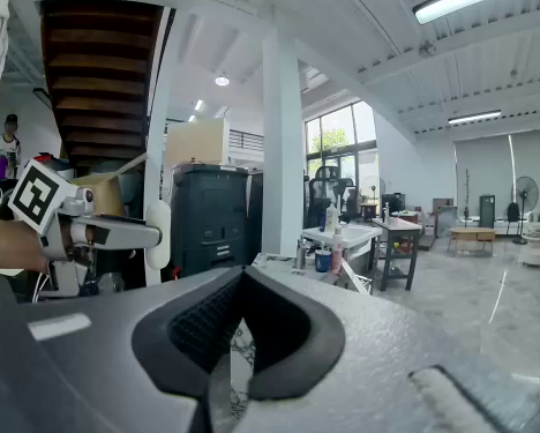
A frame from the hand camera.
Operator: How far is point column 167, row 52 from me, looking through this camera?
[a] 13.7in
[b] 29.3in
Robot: b
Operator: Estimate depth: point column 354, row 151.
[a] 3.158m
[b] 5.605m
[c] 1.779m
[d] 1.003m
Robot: b
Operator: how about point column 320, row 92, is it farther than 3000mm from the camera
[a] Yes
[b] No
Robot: a
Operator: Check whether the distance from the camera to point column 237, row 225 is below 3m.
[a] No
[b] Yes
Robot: b
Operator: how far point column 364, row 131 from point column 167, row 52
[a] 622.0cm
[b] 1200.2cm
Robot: a
